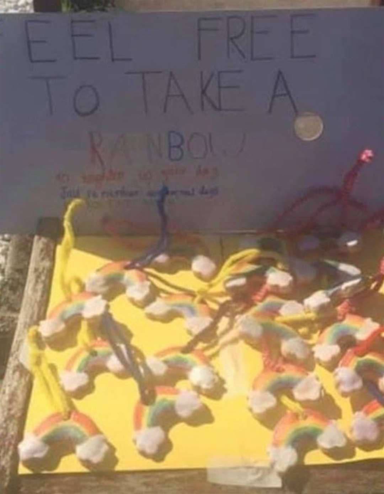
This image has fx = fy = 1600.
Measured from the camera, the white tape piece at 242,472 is 89.5 cm away.
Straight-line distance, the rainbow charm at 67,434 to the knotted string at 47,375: 5.1 cm.
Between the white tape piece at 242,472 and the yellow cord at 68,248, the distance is 22.4 cm.
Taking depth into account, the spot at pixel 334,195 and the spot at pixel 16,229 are 21.6 cm apart.
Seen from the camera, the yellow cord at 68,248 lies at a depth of 104.6 cm.
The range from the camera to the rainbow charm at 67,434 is 90.7 cm.
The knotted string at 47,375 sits 94.6 cm from the camera.
